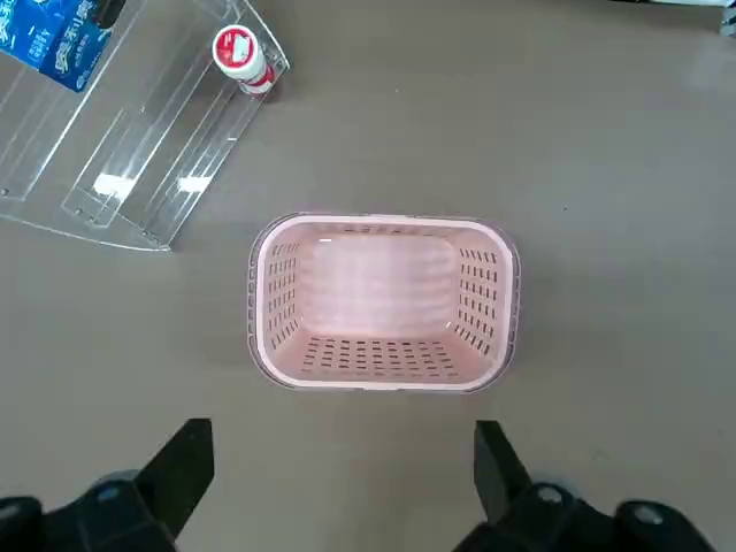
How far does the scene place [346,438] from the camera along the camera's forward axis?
0.694 m

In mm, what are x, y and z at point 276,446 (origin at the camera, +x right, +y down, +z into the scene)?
(-145, 256, 692)

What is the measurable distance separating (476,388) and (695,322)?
17.03 inches

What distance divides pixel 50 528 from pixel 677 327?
2.662ft

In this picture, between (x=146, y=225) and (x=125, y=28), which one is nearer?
(x=125, y=28)

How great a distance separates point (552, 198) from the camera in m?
0.661

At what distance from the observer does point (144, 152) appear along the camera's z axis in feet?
2.058

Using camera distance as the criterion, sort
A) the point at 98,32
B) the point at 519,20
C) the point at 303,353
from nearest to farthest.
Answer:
the point at 98,32
the point at 303,353
the point at 519,20

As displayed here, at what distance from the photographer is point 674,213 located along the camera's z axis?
0.670m

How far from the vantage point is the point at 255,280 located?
48.6cm

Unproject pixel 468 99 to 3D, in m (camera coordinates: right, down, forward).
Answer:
(0.142, -0.264, 0.640)

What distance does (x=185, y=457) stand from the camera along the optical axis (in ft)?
0.397

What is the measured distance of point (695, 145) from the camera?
25.93 inches

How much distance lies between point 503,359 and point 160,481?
445 millimetres

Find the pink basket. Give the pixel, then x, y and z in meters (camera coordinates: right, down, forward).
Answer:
[386, 359], at (0.023, 0.103, 0.595)

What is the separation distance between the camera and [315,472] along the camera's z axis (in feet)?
2.294

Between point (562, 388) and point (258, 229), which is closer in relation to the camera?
point (258, 229)

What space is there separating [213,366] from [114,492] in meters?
0.610

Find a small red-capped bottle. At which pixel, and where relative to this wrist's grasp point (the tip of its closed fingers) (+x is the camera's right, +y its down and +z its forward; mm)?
[239, 54], offset (-142, -313, 354)
